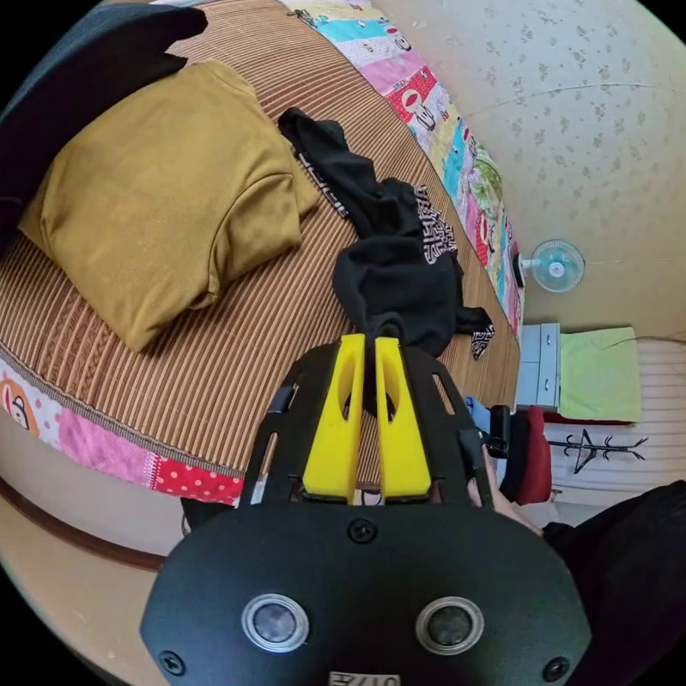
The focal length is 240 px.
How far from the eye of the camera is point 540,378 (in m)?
1.800

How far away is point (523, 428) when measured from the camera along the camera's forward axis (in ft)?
2.391

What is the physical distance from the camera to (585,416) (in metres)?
1.460

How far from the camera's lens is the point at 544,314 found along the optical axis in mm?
1934

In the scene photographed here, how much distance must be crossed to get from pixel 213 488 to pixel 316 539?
0.993 feet

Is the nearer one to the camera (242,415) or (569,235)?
(242,415)

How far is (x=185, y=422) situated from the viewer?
0.243 m

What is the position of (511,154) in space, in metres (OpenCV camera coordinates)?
(0.944, -1.122, 0.934)

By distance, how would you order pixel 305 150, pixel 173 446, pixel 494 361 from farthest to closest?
1. pixel 494 361
2. pixel 305 150
3. pixel 173 446

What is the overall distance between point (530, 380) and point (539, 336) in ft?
1.605

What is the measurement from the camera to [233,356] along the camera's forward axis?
285 mm

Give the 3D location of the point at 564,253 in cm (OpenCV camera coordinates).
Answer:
(140.0, -58.9, 107.1)

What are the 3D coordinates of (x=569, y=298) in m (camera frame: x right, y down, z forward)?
(2.089, -0.429, 1.597)

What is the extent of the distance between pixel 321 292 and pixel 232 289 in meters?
0.133

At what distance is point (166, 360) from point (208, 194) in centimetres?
18.3

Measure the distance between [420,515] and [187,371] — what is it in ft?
0.932

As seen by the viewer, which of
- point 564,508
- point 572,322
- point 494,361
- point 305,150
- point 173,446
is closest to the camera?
point 173,446

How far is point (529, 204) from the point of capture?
1147mm

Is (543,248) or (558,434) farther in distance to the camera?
(558,434)

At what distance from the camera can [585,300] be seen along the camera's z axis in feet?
4.915

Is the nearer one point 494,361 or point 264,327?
point 264,327

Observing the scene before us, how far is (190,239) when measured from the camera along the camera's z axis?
0.205 m

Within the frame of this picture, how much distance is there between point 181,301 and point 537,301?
264.4 centimetres
